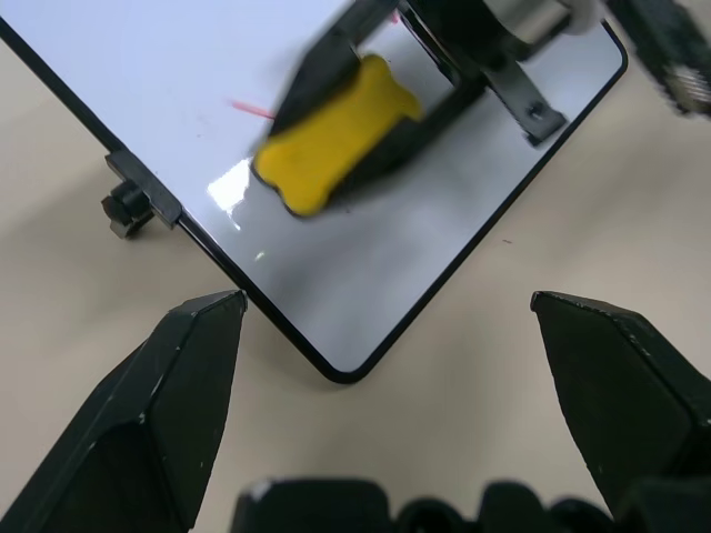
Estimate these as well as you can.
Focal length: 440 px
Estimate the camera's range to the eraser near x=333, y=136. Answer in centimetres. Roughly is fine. It's 16 cm away.
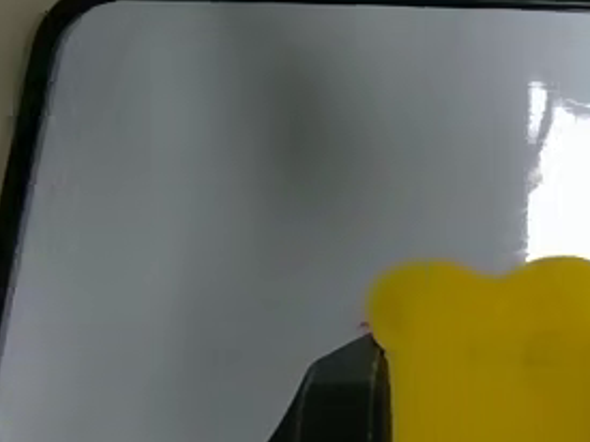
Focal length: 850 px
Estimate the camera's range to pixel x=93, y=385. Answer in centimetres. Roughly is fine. It's 11 cm away.
